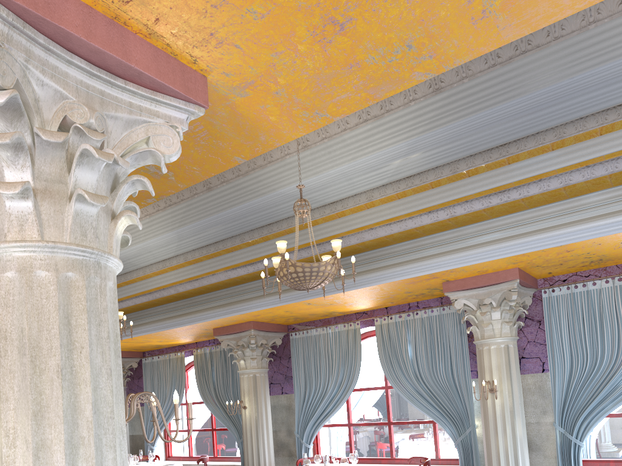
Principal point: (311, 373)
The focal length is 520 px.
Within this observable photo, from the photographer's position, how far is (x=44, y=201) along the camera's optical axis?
2052 mm

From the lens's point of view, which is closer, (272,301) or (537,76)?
(537,76)

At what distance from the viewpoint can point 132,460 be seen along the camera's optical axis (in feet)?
35.5

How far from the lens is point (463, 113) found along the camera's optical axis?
5.31 metres

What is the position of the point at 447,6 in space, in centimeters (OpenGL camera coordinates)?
(55, 149, -211)

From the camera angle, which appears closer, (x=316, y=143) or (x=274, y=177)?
(x=316, y=143)

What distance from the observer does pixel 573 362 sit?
7367mm

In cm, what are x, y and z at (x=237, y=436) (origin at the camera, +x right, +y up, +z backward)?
(-157, -136, -1107)

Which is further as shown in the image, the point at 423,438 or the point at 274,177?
the point at 423,438

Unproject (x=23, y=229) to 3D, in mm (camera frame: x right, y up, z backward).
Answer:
(-1114, 555, -2016)

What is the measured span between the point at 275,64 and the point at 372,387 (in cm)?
783

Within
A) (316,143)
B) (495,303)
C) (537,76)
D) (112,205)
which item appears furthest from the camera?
(495,303)

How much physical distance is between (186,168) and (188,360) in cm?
962

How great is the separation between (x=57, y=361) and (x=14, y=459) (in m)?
0.40

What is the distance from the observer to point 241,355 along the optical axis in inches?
397

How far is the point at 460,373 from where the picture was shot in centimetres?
832

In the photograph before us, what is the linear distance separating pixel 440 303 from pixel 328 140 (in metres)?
3.55

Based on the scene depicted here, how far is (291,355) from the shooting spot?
34.0 ft

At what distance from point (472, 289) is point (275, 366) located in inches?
183

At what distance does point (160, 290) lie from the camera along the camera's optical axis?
9.44m

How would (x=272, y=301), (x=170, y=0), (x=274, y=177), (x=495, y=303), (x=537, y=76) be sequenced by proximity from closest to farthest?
(x=170, y=0)
(x=537, y=76)
(x=274, y=177)
(x=495, y=303)
(x=272, y=301)

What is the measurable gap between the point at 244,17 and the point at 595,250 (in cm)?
556

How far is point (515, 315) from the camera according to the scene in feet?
24.0
